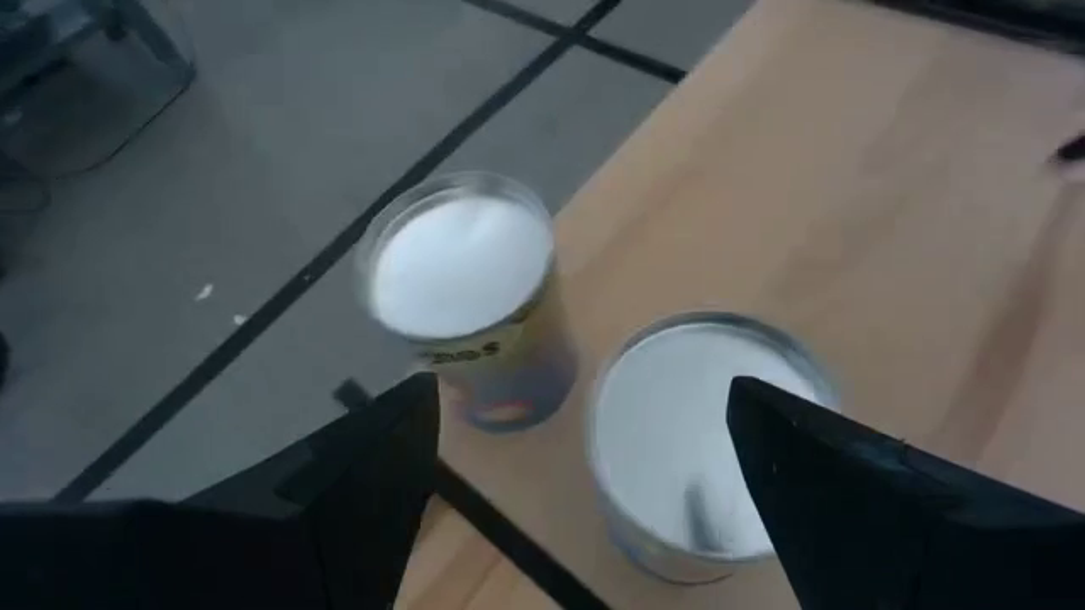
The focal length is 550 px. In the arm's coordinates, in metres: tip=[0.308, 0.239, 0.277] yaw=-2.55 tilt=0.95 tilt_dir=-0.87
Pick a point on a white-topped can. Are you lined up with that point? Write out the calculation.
White-topped can: at (461, 271)
Going straight down, the gripper lands at: (608, 467)
Error right in the image ≈ -0.044 m
Error up in the image ≈ 0.066 m
Image right, in the arm's axes = (cos(yaw), sin(yaw)) = (cos(-2.55), sin(-2.55)) = (-0.830, -0.558)
Image up, in the arm's axes = (-sin(yaw), cos(yaw)) = (0.558, -0.830)
Move = error right * image right + error up * image up = -0.044 * (-0.830, -0.558) + 0.066 * (0.558, -0.830) = (0.073, -0.030) m
Target = tip + move = (0.308, 0.239) + (0.073, -0.030) = (0.381, 0.209) m
Length of the move = sqrt(0.073^2 + (-0.030)^2) = 0.079 m
Lined up (within 0.02 m)? 0.079 >= 0.02, so no
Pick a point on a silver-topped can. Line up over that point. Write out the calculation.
Silver-topped can: at (704, 432)
Going straight down, the gripper lands at: (608, 467)
Error right in the image ≈ 0.025 m
Error up in the image ≈ 0.009 m
Image right, in the arm's axes = (cos(yaw), sin(yaw)) = (cos(-2.55), sin(-2.55)) = (-0.830, -0.558)
Image up, in the arm's axes = (-sin(yaw), cos(yaw)) = (0.558, -0.830)
Move = error right * image right + error up * image up = 0.025 * (-0.830, -0.558) + 0.009 * (0.558, -0.830) = (-0.016, -0.021) m
Target = tip + move = (0.308, 0.239) + (-0.016, -0.021) = (0.292, 0.218) m
Length of the move = sqrt((-0.016)^2 + (-0.021)^2) = 0.026 m
Lined up before the move (within 0.02 m)? 0.026 >= 0.02, so no
